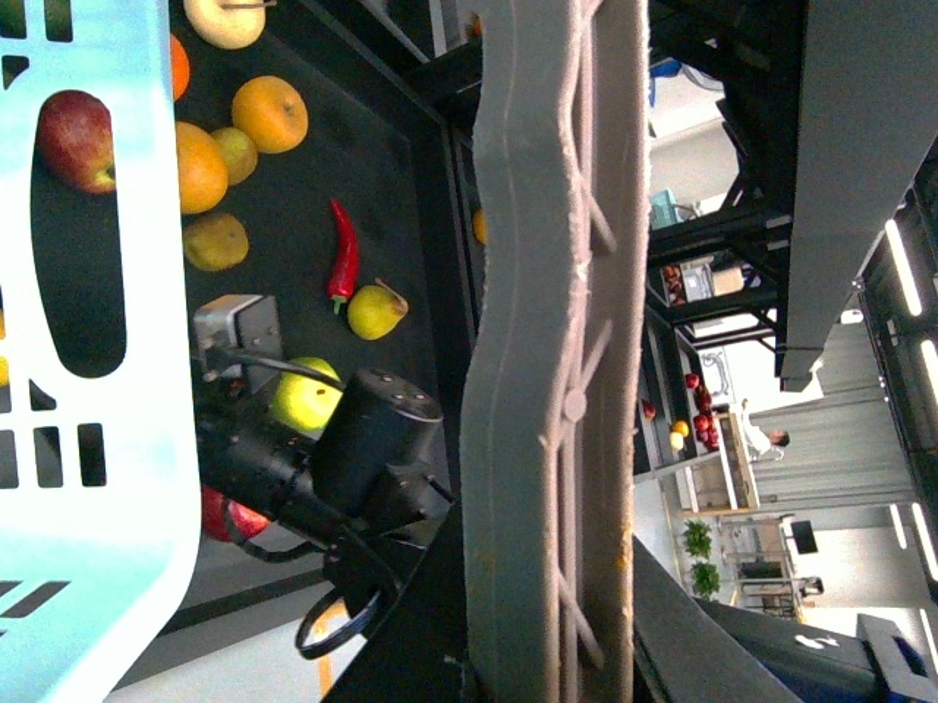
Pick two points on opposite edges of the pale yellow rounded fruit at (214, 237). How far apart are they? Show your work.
True size ≈ 5.6 cm
Endpoints: (208, 213), (222, 270)
Apparent size = √((222 − 208)² + (270 − 213)²) = 59 px
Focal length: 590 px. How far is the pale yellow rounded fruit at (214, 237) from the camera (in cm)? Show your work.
Distance from the camera = focal length × true size / apparent size = 590 × 5.6 / 59 = 56.0 cm
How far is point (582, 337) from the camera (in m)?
0.066
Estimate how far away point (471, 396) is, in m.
0.069
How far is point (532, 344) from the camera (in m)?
0.065
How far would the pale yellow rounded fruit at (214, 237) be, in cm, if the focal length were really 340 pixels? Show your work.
Distance from the camera = focal length × true size / apparent size = 340 × 5.6 / 59 = 32.3 cm
